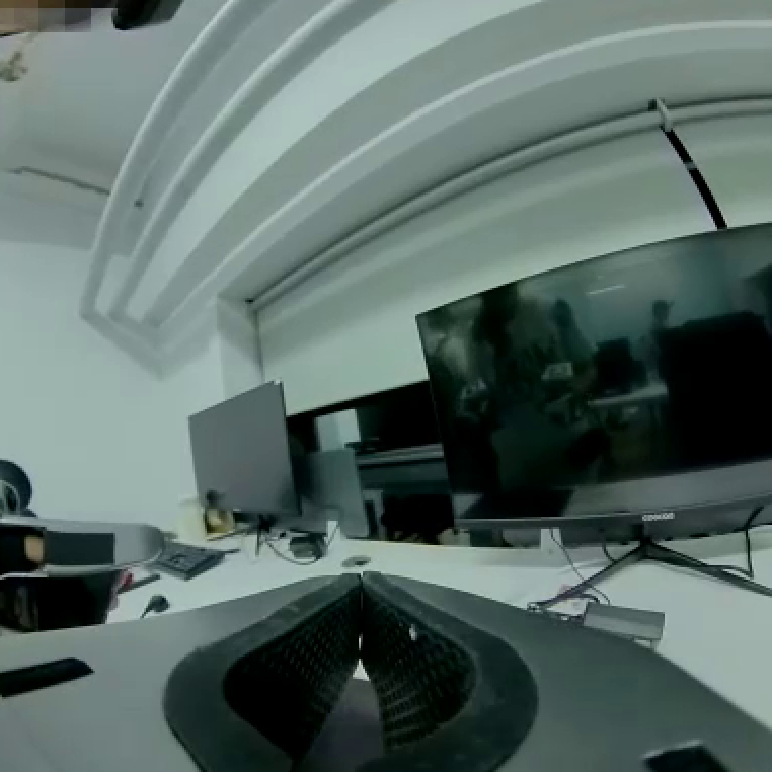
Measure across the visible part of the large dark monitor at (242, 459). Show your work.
Physical size ≈ 35.4 cm
Edges: (233, 398), (250, 512)
Size in the image = √((250 − 233)² + (512 − 398)²) = 115 px
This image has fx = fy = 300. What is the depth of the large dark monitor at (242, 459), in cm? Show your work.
Depth = focal length × physical size ÷ size in the image = 300 × 35.4 ÷ 115 = 92.3 cm
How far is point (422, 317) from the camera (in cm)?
46.7
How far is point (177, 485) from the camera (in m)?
1.716
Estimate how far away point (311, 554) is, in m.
0.710
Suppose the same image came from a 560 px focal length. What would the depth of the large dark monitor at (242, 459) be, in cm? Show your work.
Depth = focal length × physical size ÷ size in the image = 560 × 35.4 ÷ 115 = 172.4 cm
